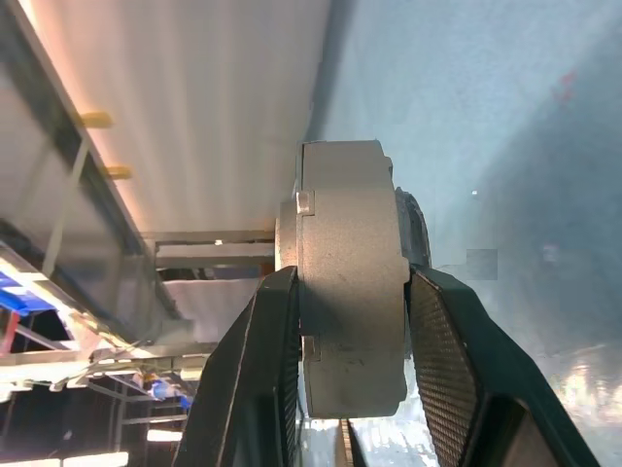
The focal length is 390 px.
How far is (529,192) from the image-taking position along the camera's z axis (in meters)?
0.167

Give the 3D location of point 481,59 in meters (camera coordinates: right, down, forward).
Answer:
(0.094, -0.093, 0.205)

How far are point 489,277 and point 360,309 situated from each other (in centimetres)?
13.3

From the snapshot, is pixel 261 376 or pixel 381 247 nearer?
pixel 261 376

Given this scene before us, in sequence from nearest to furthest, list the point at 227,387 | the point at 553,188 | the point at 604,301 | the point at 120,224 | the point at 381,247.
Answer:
the point at 227,387 → the point at 381,247 → the point at 604,301 → the point at 553,188 → the point at 120,224

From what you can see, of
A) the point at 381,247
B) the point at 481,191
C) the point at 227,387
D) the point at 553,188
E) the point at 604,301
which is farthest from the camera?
the point at 481,191

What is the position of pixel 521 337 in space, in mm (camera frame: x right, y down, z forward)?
(96, 46, 170)

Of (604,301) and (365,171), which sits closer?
(365,171)

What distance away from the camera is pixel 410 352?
10.2 cm

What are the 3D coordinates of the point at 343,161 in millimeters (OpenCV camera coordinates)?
(11, -20, 109)

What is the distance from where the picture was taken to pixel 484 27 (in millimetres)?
202

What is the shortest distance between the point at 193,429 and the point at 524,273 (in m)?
0.159

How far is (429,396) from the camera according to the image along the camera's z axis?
79 millimetres

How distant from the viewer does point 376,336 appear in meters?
0.091

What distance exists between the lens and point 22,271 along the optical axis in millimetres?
457

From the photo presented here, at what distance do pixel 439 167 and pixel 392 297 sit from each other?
0.185m

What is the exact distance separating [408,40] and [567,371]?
0.262m

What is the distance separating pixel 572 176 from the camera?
143mm

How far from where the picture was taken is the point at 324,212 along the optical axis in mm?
97

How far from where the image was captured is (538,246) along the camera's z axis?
16.0 centimetres

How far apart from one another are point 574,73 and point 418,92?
152 millimetres

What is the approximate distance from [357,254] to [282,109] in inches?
30.59

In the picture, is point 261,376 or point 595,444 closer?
point 261,376
